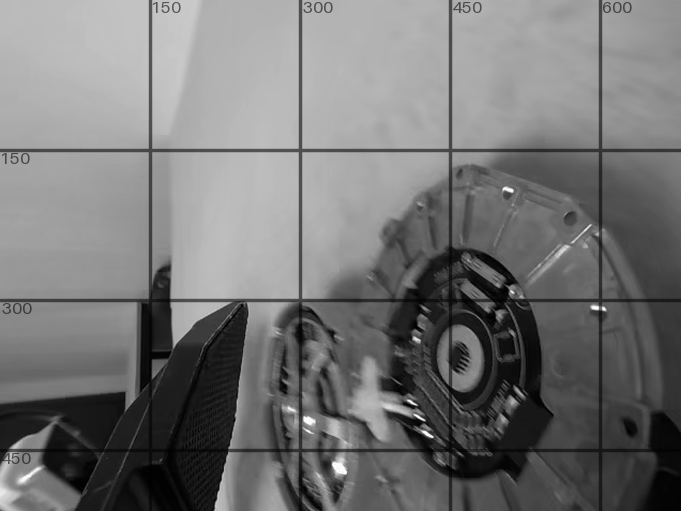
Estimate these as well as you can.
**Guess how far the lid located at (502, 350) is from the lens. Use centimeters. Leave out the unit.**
9.5

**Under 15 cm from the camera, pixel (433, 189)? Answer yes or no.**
yes

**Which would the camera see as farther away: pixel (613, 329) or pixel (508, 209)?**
pixel (508, 209)

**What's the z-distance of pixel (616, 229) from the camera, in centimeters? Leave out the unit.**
9.5

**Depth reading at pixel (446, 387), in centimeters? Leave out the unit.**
10.6

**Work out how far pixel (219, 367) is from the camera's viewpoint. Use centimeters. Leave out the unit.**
8.3

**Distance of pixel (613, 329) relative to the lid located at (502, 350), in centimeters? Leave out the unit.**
2.7

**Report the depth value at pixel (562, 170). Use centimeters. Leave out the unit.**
10.5

